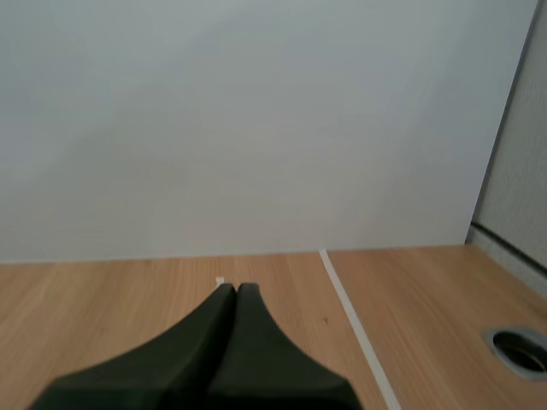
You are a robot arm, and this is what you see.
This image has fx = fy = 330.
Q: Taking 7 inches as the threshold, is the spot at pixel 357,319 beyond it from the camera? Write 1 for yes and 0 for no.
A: 1
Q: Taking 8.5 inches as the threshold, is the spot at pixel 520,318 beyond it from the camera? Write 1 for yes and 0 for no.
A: 1
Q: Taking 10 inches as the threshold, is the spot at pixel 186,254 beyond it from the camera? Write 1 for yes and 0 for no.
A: 1
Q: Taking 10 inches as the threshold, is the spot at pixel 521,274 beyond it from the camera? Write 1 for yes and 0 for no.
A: 1
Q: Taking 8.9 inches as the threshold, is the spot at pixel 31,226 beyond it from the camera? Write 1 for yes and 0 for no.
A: 1
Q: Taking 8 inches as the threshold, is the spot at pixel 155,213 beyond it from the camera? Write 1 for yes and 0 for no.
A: 1
